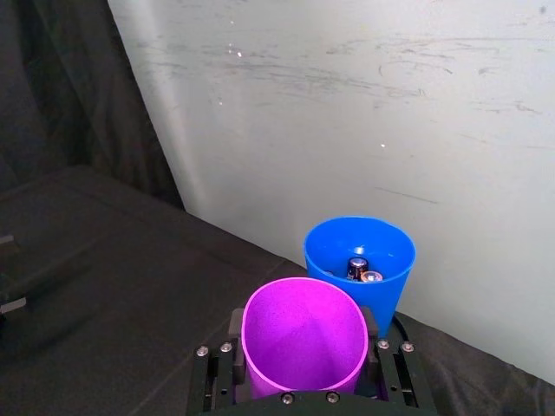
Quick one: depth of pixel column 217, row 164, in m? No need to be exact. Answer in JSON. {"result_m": 0.95}
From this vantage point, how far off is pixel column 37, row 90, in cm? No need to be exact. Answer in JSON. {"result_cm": 70}
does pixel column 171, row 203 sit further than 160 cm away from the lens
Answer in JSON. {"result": false}
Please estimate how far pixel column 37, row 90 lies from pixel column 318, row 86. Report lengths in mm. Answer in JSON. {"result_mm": 576}
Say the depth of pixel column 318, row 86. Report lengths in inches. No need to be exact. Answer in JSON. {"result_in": 25}
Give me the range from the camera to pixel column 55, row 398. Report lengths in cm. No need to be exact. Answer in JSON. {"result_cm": 32}
